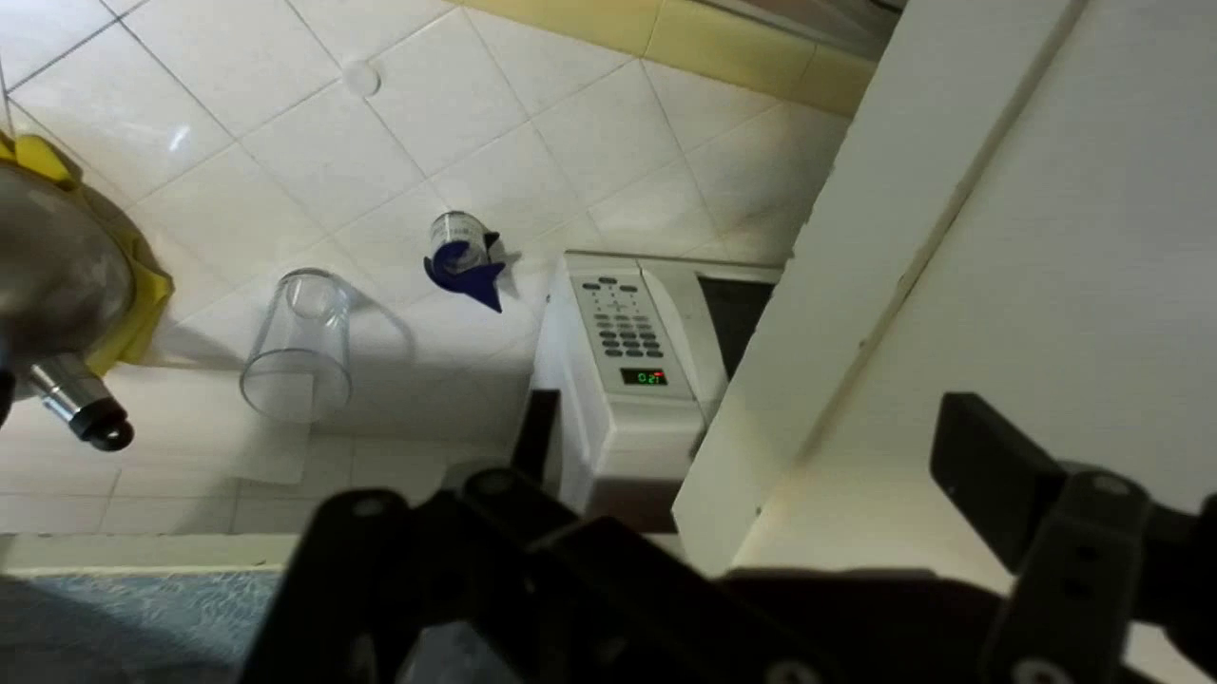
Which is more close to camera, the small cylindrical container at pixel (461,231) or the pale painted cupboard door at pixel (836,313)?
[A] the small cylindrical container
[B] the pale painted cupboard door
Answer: B
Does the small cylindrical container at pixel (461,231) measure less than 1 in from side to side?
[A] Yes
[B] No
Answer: B
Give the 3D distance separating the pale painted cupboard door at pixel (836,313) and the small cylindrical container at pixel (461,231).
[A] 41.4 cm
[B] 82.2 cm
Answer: A
